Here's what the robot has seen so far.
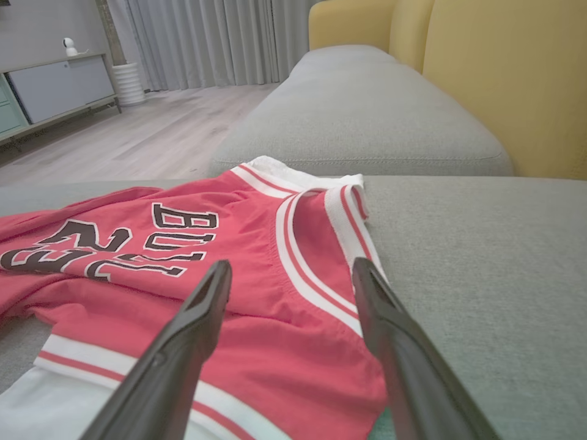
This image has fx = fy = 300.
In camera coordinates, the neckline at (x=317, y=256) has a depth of 20.5cm.
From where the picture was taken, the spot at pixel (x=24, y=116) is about 188.3cm away.
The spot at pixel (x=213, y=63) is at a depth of 345.7cm.
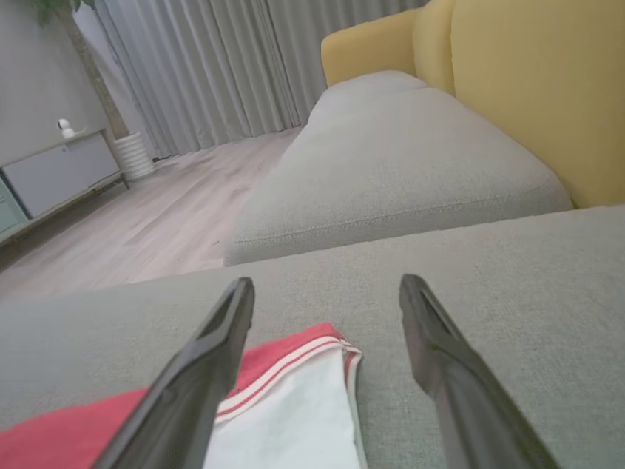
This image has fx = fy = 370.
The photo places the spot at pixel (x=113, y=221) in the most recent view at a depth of 223.4cm.
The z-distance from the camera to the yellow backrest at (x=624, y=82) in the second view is 42.6cm.
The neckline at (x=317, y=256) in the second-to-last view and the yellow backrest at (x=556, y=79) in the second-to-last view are 52.1cm apart.
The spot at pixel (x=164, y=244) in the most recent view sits 164.9cm from the camera.
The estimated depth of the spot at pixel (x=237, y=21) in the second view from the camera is 332.7cm.
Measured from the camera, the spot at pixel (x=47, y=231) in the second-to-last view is 26.5cm away.
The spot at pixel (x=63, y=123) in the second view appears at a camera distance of 264.7cm.
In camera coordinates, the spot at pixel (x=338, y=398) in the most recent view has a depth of 19.2cm.
